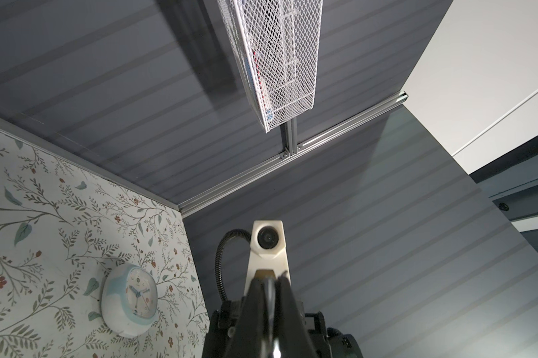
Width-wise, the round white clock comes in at 9.6 cm.
